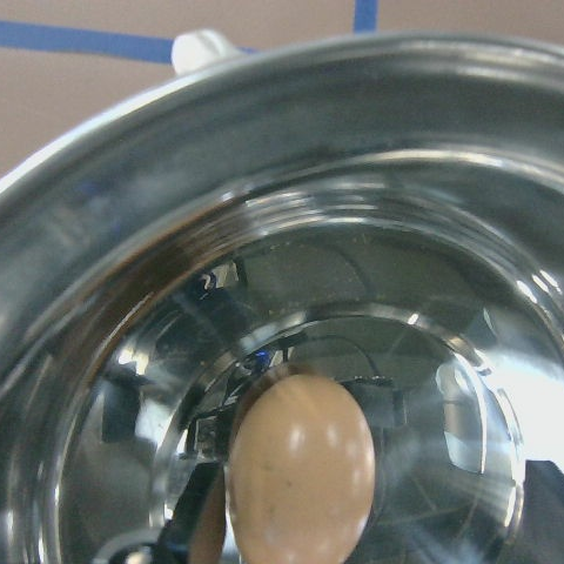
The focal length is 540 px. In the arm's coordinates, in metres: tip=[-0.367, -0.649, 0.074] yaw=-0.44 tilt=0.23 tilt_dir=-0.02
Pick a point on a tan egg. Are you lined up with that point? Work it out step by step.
Tan egg: pixel (301, 455)
Where the gripper would land: (355, 458)
Offset right in the picture ~ -0.017 m
Offset up in the picture ~ 0.001 m
Picture right, in the arm's axes = (cos(yaw), sin(yaw)) = (cos(-0.44), sin(-0.44)) = (0.905, -0.426)
Picture up, in the arm's axes = (-sin(yaw), cos(yaw)) = (0.426, 0.905)
Move = offset right * picture right + offset up * picture up = -0.017 * (0.905, -0.426) + 0.001 * (0.426, 0.905) = (-0.015, 0.008) m
Goal = tip + move = (-0.367, -0.649) + (-0.015, 0.008) = (-0.382, -0.641) m
Length of the move = sqrt((-0.015)**2 + 0.008**2) = 0.017 m
Lined up (within 0.02 m)? 0.017 < 0.02, so yes
